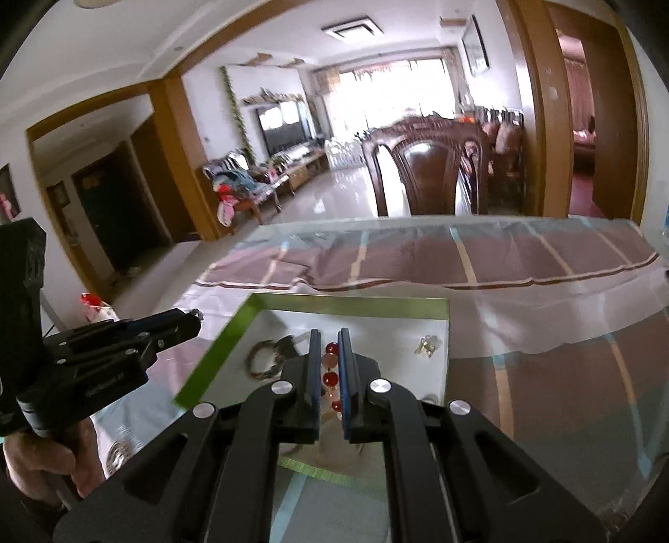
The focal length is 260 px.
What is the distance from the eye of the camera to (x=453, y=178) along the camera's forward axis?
2.498ft

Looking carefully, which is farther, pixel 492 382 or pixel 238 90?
pixel 238 90

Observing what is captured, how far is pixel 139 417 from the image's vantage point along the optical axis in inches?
11.12

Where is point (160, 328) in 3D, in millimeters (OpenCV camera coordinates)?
(-112, 37, 139)

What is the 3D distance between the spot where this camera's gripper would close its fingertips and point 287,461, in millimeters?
121

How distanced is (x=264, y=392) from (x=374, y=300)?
240 millimetres

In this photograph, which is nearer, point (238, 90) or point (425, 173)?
point (425, 173)

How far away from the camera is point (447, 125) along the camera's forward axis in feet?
2.265

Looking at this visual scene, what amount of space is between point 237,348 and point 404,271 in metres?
0.301

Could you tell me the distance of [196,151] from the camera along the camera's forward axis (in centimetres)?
265.6

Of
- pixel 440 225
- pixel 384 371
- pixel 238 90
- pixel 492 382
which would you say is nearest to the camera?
pixel 492 382

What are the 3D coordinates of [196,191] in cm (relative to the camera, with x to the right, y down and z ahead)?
(-167.8, -100.3, 279.3)

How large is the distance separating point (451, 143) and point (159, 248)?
4.507 meters

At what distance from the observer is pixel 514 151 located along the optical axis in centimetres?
170.4

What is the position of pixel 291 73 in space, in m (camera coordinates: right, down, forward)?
(-0.831, -4.167, 4.175)

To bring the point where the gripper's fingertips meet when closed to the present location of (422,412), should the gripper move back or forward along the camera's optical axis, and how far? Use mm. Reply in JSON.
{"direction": "back", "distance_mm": 62}

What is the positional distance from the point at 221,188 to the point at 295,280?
2773mm

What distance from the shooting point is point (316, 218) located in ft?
9.473

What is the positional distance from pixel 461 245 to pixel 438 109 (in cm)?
551.7

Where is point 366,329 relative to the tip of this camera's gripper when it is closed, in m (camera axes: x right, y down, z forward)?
(0.045, 0.038, 0.196)

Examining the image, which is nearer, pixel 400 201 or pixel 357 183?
pixel 400 201

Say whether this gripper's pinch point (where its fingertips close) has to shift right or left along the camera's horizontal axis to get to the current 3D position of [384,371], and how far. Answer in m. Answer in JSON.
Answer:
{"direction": "right", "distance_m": 0.063}

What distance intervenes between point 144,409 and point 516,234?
0.771 metres

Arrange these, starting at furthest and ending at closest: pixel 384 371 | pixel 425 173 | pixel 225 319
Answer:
pixel 425 173
pixel 225 319
pixel 384 371

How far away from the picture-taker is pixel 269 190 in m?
3.163

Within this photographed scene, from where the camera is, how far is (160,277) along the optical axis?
2.723m

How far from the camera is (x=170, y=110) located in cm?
217.3
